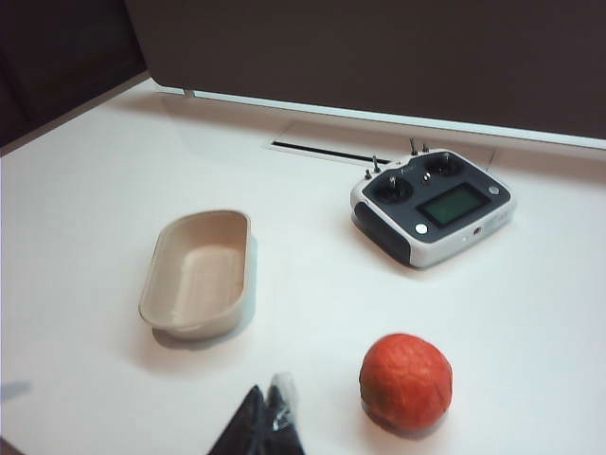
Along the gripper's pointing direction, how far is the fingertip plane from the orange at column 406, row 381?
Estimated 159 millimetres.
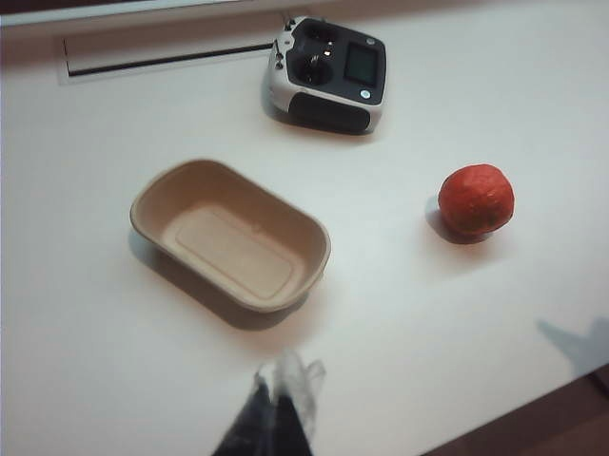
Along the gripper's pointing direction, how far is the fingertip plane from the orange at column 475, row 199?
Estimated 328 millimetres.
